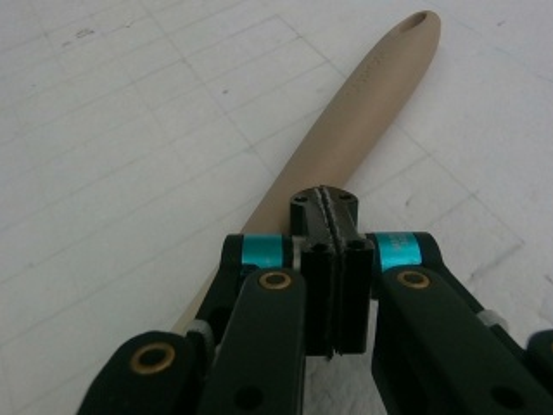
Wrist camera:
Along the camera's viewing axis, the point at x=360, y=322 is 7.5 cm out.
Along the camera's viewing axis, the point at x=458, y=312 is 5.7 cm out.
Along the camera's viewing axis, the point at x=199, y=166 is 13.2 cm out.
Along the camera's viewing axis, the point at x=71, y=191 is 13.2 cm out.
